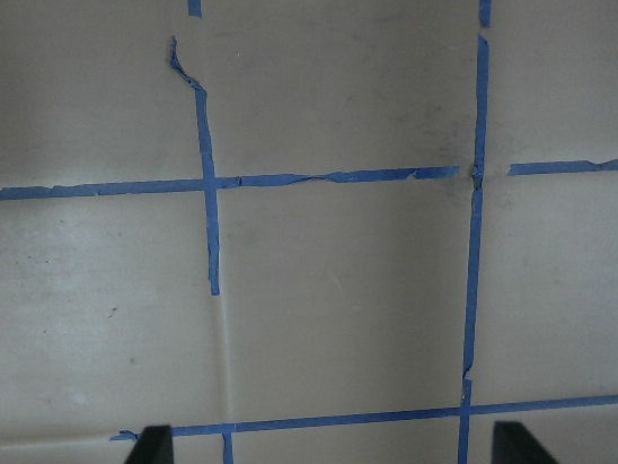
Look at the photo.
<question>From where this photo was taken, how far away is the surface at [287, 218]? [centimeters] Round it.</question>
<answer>46 cm</answer>
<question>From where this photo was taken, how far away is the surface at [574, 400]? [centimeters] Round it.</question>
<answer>53 cm</answer>
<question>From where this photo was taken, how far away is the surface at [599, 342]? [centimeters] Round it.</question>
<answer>51 cm</answer>
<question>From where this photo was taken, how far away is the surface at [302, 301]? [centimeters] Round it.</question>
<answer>48 cm</answer>
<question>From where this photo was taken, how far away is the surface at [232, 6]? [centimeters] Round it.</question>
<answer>42 cm</answer>
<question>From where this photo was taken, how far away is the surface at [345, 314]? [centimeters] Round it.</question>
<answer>48 cm</answer>
